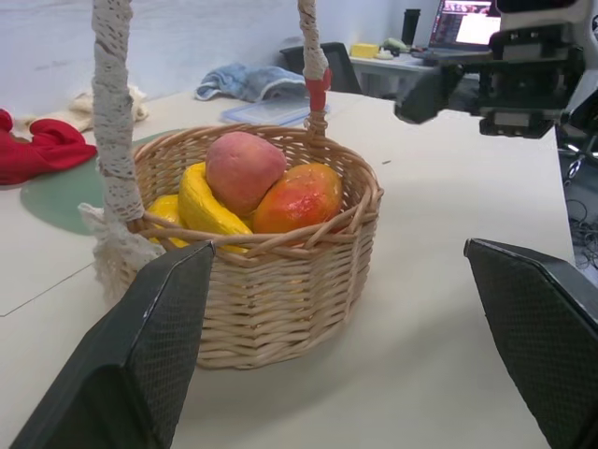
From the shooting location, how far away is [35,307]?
273 millimetres

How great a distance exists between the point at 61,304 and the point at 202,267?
0.804 feet

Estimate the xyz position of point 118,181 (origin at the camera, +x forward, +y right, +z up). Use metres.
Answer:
(0.166, -0.082, 0.020)

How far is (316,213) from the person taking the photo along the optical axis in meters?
0.242

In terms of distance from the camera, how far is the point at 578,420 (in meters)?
0.061

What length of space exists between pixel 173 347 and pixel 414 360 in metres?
0.202

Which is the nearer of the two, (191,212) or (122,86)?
(122,86)

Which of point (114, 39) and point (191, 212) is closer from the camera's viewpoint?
point (114, 39)

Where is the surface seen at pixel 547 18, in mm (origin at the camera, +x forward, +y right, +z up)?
(185, 127, 106)

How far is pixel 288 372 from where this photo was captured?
0.740 feet

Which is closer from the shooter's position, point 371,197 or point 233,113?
point 371,197

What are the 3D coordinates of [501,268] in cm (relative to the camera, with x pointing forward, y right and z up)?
(8.5, 4.7, -1.0)

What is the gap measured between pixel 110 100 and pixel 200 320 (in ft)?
0.362

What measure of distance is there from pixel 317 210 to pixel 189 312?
0.555 feet

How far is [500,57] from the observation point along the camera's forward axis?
0.201 meters

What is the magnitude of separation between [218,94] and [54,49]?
1.020 feet

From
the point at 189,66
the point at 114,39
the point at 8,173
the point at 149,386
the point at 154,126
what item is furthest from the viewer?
the point at 189,66

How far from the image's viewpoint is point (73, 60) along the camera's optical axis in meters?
0.633

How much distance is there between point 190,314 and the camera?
0.080 m

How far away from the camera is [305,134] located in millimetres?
311

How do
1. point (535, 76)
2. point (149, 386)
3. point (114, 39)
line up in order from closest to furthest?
point (149, 386), point (114, 39), point (535, 76)

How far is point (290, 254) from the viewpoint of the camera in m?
0.178
